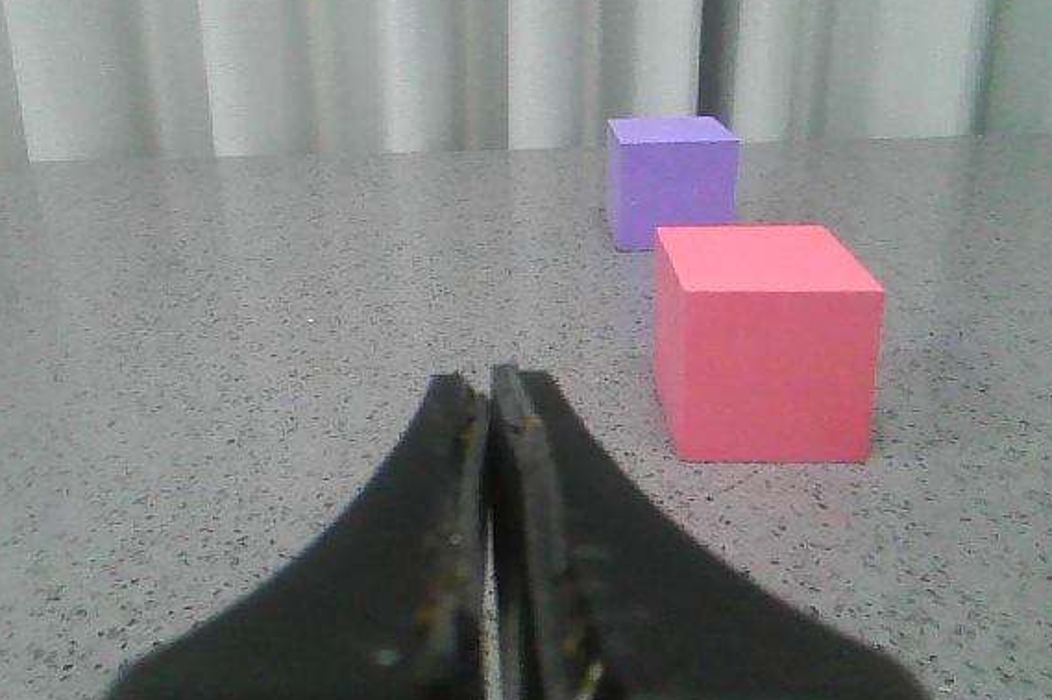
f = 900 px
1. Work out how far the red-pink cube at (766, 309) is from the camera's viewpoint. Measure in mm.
278
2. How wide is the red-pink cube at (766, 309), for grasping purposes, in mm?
76
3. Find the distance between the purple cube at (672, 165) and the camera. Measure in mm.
469
